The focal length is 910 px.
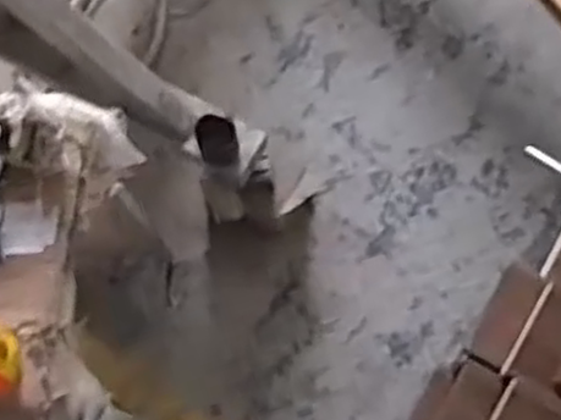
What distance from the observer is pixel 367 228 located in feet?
4.953

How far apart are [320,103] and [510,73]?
0.323m

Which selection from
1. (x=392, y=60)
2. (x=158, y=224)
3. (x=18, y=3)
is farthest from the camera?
(x=392, y=60)

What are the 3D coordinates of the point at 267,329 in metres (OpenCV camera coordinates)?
(-0.022, 0.193, 1.468)

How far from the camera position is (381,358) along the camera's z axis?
57.57 inches

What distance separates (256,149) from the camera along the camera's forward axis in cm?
132.9

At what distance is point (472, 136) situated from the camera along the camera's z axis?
1.558 m

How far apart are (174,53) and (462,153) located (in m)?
0.542

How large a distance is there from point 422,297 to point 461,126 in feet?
0.998

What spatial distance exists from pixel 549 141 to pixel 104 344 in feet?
2.671

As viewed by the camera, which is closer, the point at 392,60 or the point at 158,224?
the point at 158,224

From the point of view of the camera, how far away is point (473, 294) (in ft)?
4.819

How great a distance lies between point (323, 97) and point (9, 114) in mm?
775

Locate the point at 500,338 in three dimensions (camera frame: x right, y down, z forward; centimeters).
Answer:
(27.0, 15.9, 112.4)

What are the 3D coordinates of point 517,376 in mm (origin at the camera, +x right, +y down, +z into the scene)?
(267, 188, 1030)

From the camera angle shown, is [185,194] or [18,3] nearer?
[18,3]

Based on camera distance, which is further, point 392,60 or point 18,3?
point 392,60

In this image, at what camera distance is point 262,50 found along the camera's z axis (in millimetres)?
1588

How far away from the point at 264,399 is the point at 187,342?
0.559 ft

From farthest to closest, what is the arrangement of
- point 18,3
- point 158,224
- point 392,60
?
point 392,60, point 158,224, point 18,3

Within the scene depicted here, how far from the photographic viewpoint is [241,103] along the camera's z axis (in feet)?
5.152

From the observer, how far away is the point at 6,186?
0.931 metres

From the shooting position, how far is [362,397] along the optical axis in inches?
57.01
